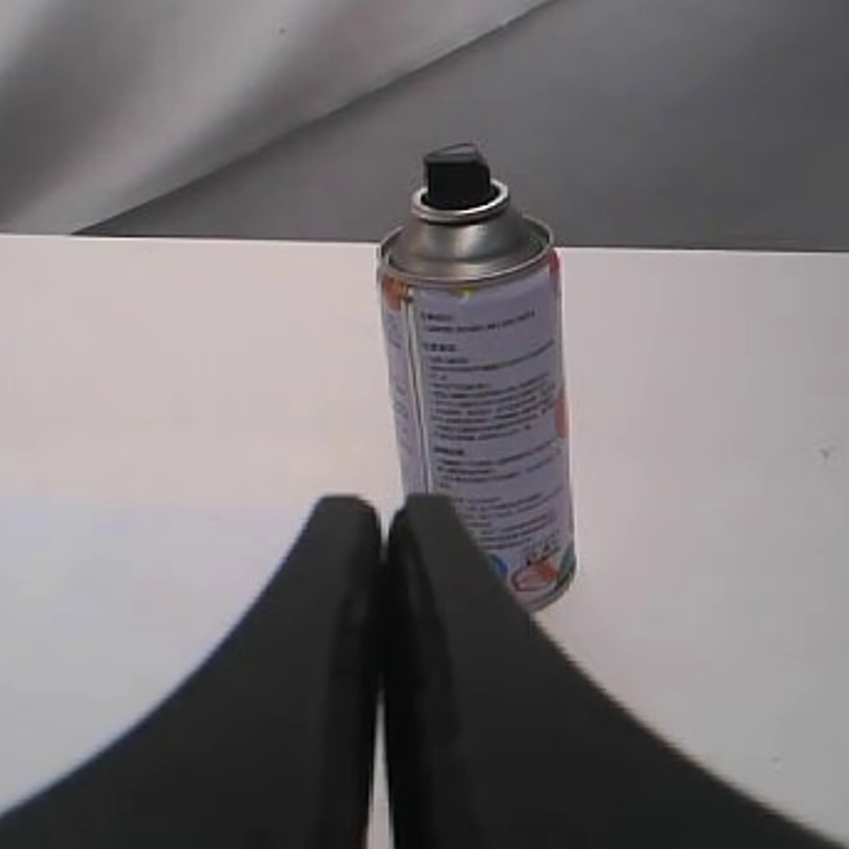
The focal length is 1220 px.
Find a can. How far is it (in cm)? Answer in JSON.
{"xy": [471, 271], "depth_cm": 37.9}
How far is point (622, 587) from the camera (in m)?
0.435
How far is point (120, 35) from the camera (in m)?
1.036
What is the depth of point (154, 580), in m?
0.466
